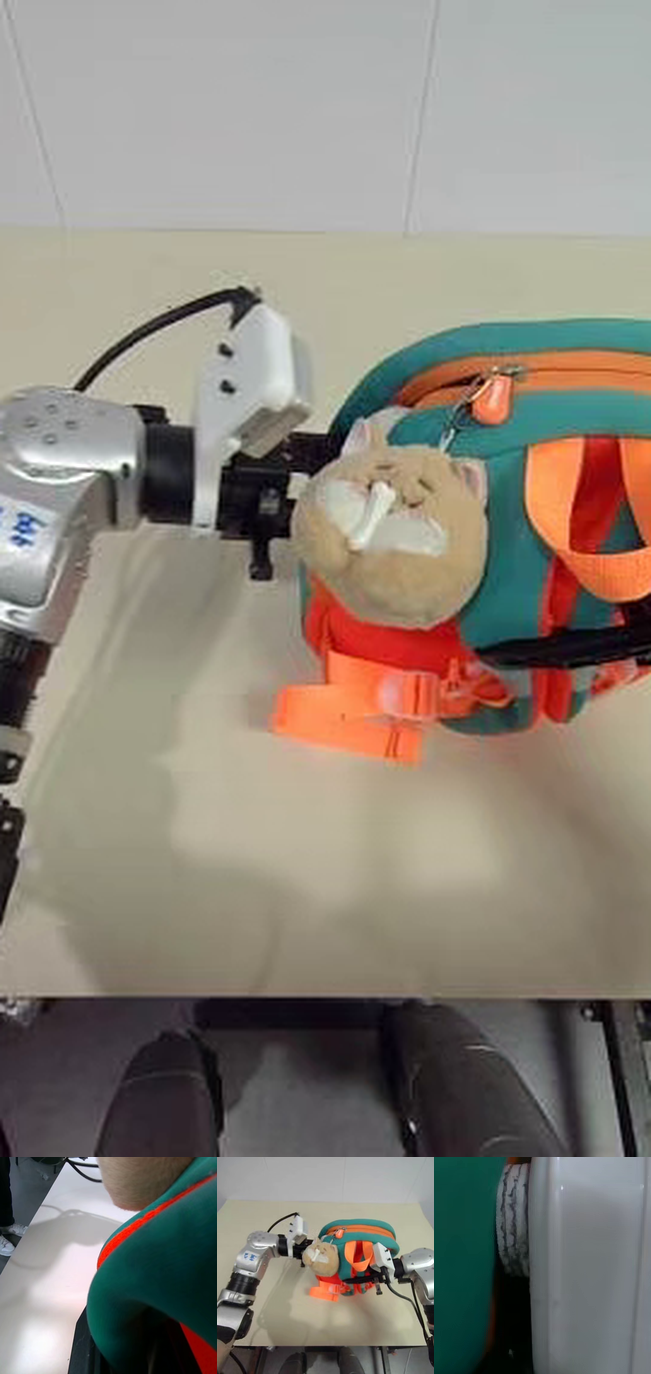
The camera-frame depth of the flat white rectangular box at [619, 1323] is 2.4 inches.
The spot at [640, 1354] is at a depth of 2.4 inches.
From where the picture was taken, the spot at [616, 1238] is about 2.3 inches away.
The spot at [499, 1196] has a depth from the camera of 2.7 inches.
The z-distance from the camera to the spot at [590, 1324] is 2.4 inches.
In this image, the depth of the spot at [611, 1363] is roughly 2.4 inches.
